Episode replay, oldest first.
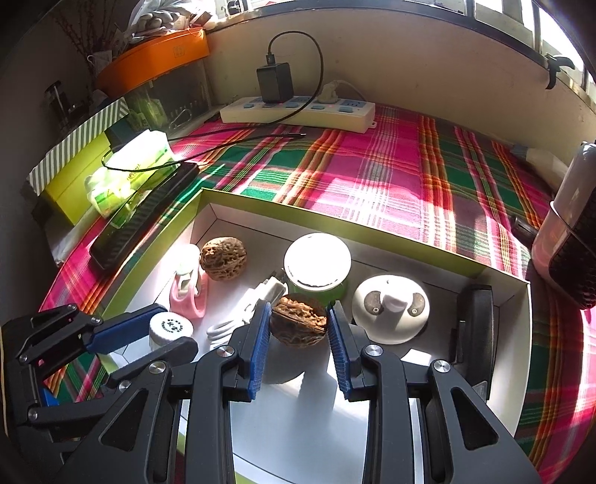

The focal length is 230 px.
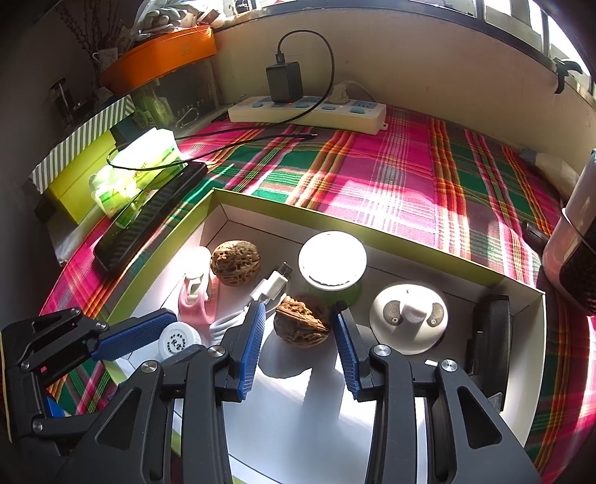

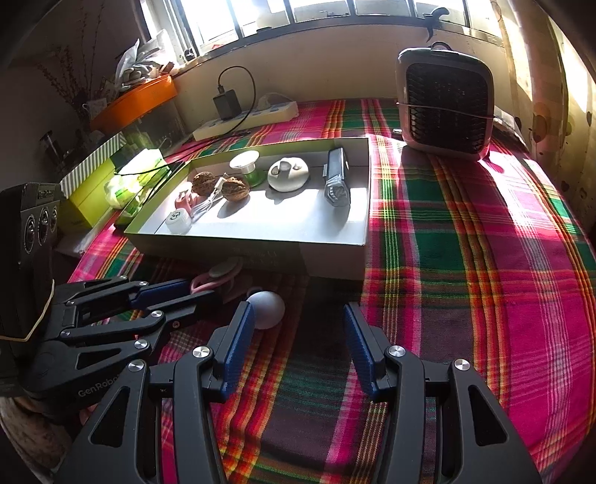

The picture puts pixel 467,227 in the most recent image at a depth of 15 centimetres.
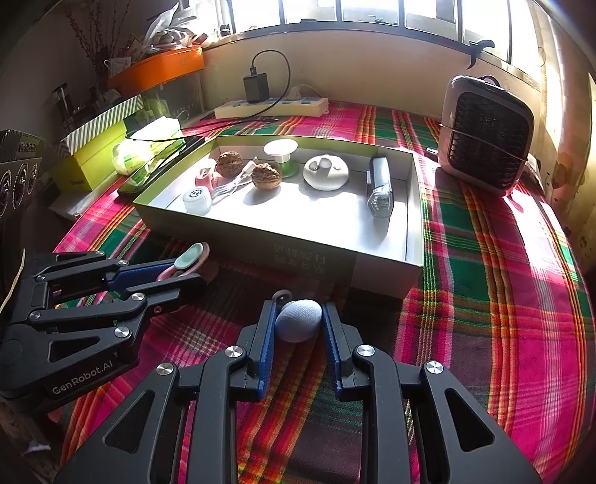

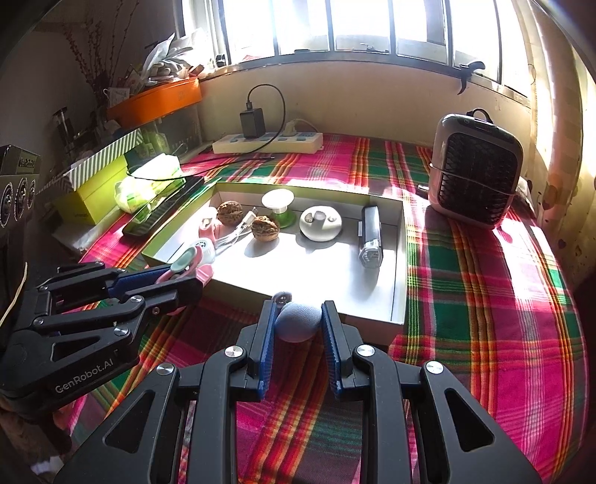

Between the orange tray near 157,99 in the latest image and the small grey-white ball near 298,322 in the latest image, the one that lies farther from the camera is the orange tray.
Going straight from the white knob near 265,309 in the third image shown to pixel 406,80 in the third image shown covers 26 centimetres.
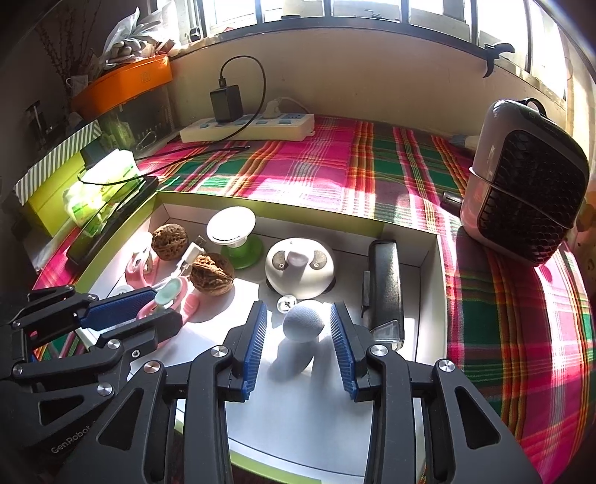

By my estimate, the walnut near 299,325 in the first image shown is 10 centimetres from the camera.
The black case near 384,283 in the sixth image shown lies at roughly 12 centimetres from the camera.
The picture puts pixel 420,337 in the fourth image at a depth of 12 centimetres.
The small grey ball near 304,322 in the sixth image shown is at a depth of 11 centimetres.
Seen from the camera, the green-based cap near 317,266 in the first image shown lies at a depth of 12 centimetres.
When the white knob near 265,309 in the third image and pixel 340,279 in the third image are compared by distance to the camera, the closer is the white knob near 265,309 in the third image.
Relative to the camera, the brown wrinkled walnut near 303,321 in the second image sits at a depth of 11 centimetres.
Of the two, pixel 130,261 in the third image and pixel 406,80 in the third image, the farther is pixel 130,261 in the third image.
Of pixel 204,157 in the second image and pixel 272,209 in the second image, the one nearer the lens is pixel 272,209 in the second image.
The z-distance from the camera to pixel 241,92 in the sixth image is 40 centimetres.
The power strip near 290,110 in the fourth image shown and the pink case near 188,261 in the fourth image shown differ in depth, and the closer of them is the pink case.
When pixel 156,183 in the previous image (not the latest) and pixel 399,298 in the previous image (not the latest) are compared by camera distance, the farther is pixel 156,183 in the previous image (not the latest).
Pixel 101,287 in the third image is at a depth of 13 centimetres.
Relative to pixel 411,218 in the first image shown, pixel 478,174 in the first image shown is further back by 3 centimetres.
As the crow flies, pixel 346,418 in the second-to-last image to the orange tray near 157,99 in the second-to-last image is 63 centimetres.
